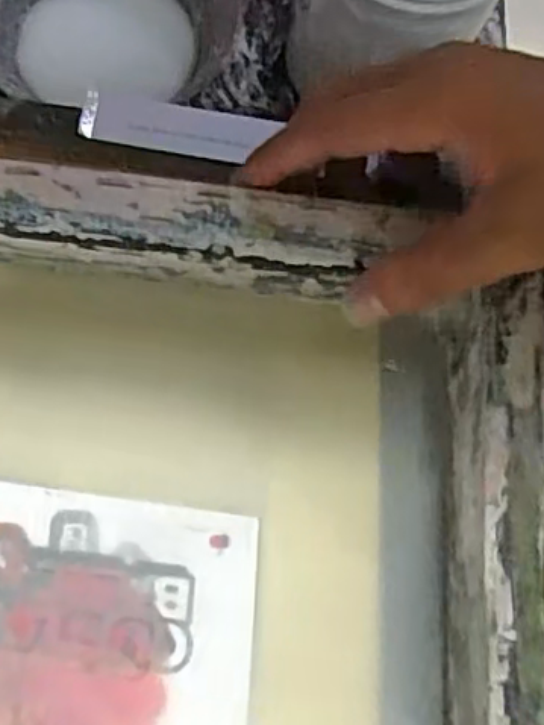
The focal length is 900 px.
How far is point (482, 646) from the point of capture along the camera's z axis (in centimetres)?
30.1

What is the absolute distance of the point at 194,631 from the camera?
12.62 inches

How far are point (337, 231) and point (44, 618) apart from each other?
0.166 meters

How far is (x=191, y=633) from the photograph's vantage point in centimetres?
32.0

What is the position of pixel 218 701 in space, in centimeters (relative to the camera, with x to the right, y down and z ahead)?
(-1.9, 10.6, 31.5)

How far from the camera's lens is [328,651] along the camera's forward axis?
0.329 m

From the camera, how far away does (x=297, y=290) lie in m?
0.352

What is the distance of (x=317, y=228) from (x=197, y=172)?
0.072m

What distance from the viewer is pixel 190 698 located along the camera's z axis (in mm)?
315

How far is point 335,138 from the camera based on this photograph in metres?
0.310

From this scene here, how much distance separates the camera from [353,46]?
18.74 inches

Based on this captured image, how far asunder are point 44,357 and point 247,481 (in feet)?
0.285

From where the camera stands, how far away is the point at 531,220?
11.67 inches

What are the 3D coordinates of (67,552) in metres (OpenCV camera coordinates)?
(-0.071, 0.064, 0.319)

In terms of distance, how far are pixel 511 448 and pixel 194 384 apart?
11.1 centimetres

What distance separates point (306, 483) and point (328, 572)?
0.030 metres

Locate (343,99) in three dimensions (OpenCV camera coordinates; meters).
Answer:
(0.025, -0.093, 0.313)

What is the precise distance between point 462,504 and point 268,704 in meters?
0.091
